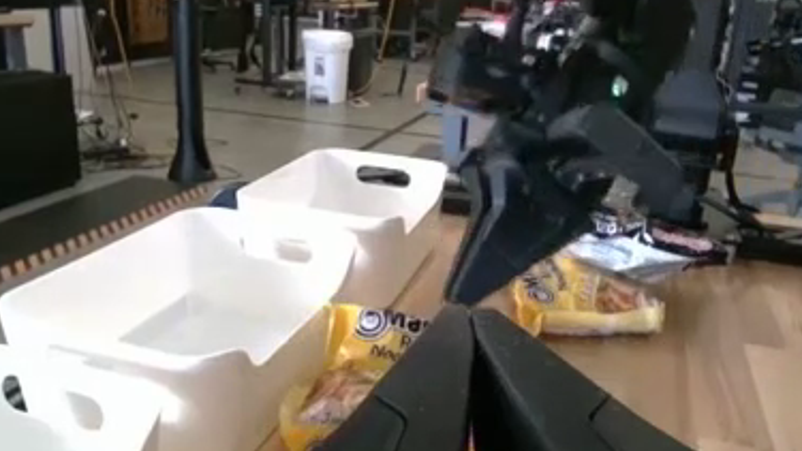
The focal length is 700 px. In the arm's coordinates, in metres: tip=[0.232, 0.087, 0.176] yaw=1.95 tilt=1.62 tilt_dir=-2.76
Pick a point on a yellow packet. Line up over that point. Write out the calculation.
Yellow packet: pixel (572, 302)
Where the gripper would land: below the picture
Error right in the picture ≈ 0.118 m
Error up in the picture ≈ 0.390 m
Picture right, in the arm's axes = (cos(yaw), sin(yaw)) = (cos(1.95), sin(1.95)) = (-0.370, 0.929)
Picture up, in the arm's axes = (-sin(yaw), cos(yaw)) = (-0.929, -0.370)
Move = error right × picture right + error up × picture up = 0.118 × (-0.370, 0.929) + 0.390 × (-0.929, -0.370) = (-0.406, -0.035) m
Target = tip + move = (0.232, 0.087) + (-0.406, -0.035) = (-0.174, 0.052) m
Length of the move = √((-0.406)² + (-0.035)²) = 0.408 m
Lined up before moving (within 0.02 m)? 0.408 ≥ 0.02, so no
